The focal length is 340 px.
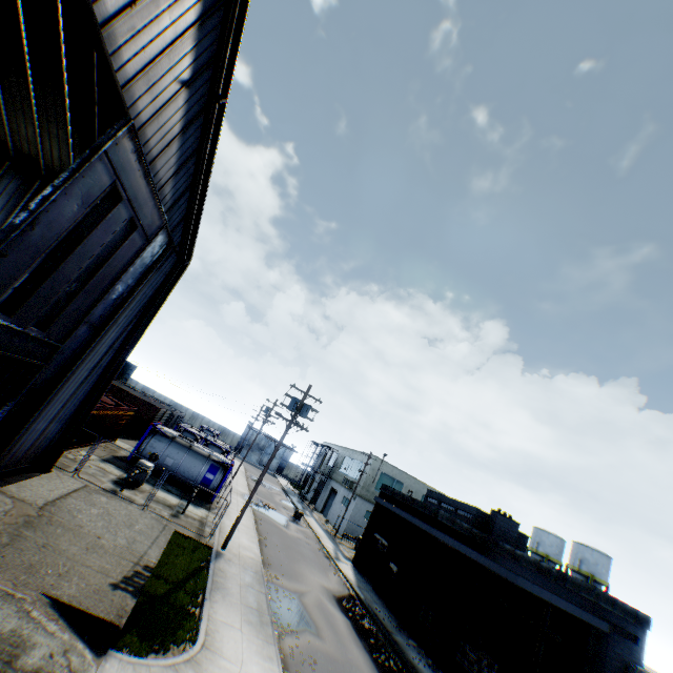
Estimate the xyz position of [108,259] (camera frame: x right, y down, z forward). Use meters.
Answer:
(-7.09, -2.41, 10.48)

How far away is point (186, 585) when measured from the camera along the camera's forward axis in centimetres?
1284

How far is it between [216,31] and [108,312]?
9.75 metres

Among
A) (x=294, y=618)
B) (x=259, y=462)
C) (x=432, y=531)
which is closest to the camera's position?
(x=294, y=618)

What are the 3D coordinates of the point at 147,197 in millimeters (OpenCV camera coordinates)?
(-5899, -4354, 10516)

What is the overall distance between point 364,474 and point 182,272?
35171 mm

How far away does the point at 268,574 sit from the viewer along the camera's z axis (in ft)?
60.4

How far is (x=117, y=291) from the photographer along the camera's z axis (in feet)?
40.3

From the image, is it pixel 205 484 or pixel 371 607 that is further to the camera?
pixel 205 484

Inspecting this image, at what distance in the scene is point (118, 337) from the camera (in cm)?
1445

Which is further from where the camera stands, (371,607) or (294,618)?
(371,607)

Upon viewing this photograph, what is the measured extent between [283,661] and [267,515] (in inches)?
833

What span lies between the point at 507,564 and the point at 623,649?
5923 mm

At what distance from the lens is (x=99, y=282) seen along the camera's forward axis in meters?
10.7

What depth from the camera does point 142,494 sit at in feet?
64.1

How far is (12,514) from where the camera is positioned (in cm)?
1052

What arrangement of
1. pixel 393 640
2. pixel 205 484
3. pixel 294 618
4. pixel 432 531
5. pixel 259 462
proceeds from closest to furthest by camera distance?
1. pixel 294 618
2. pixel 393 640
3. pixel 432 531
4. pixel 205 484
5. pixel 259 462

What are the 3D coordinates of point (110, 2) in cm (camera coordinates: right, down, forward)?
(-426, -631, 636)

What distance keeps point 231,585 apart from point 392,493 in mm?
18310

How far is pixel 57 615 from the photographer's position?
8.01 m

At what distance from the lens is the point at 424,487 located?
43625 millimetres

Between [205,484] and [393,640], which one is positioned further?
[205,484]

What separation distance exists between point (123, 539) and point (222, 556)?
6112 millimetres
